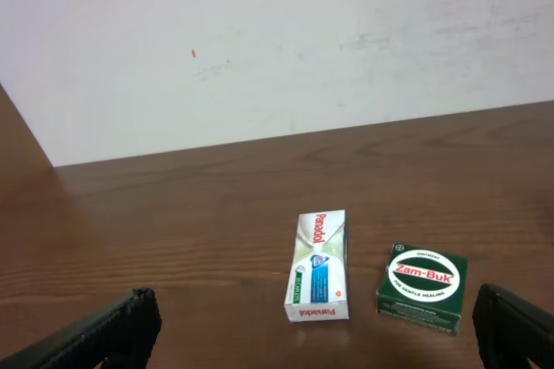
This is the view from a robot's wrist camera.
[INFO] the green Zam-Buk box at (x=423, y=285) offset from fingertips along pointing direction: 0.131 m
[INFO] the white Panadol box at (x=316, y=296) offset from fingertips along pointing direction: 0.131 m
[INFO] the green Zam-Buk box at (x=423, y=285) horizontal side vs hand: Right
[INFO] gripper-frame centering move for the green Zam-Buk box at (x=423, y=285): 0.092 m to the right; 0.115 m down
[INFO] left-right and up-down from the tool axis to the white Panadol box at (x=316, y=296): 0.008 m to the right; 0.127 m down
